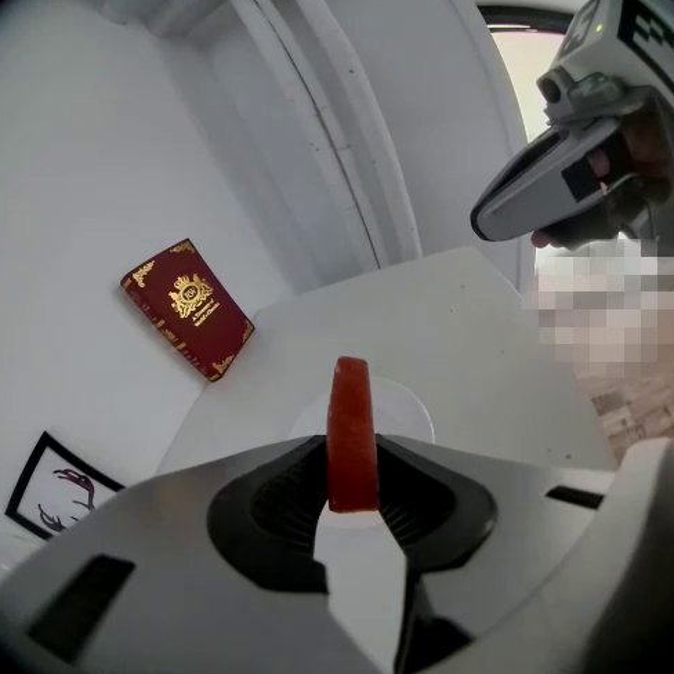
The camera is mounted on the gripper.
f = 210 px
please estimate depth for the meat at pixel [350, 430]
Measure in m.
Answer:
0.086 metres.
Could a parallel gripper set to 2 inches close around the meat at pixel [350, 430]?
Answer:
yes
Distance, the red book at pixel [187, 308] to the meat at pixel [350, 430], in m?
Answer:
That's roughly 0.433 metres.
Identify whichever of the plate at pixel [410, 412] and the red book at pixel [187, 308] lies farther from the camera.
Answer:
The red book lies farther out.
